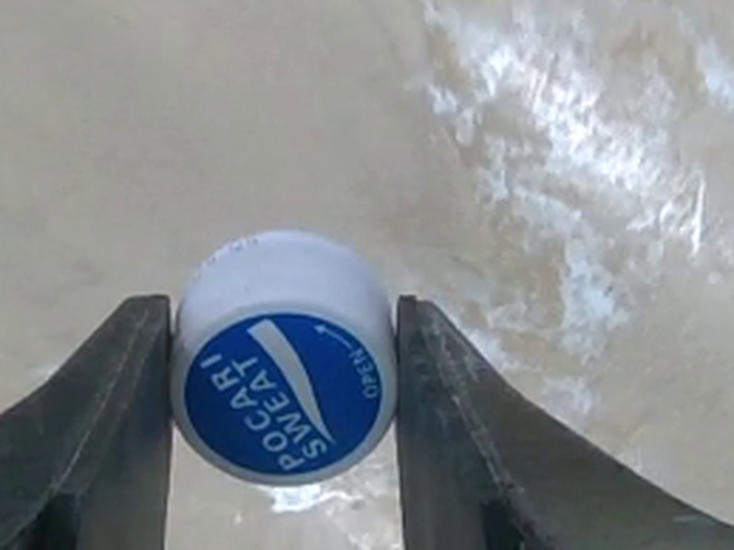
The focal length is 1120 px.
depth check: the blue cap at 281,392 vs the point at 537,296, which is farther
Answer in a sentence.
Of the blue cap at 281,392 and the point at 537,296, the one sitting further away is the point at 537,296.

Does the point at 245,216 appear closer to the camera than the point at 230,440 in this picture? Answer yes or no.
no

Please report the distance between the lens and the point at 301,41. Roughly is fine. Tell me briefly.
The point at 301,41 is at a depth of 318 mm.

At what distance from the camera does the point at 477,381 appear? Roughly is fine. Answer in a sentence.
As far as I can tell, the point at 477,381 is 113 mm from the camera.

